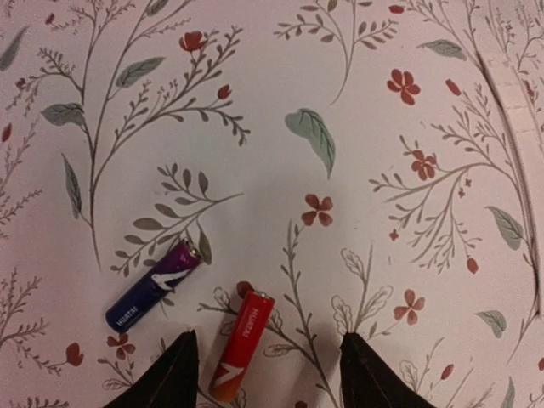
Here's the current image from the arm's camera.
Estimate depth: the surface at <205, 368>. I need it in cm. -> 9.5cm, roughly.
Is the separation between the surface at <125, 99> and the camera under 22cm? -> yes
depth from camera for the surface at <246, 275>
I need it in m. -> The depth is 0.100m.
